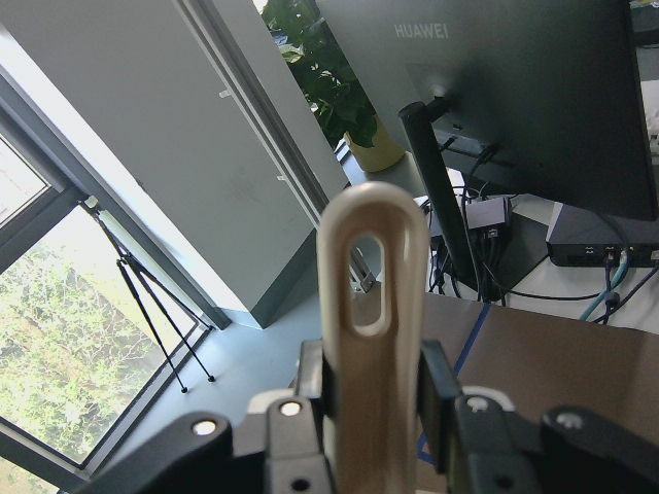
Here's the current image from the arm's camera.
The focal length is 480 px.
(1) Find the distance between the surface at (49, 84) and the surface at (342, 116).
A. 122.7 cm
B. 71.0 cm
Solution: A. 122.7 cm
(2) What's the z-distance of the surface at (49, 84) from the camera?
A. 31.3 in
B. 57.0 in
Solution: B. 57.0 in
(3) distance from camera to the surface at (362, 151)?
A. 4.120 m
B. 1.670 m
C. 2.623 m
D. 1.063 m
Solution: C. 2.623 m
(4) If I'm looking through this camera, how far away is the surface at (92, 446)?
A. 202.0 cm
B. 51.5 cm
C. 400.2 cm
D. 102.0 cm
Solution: A. 202.0 cm
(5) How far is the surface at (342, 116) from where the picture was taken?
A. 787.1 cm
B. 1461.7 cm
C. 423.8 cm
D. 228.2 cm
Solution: D. 228.2 cm
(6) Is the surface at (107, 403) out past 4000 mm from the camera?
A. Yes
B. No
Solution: B. No
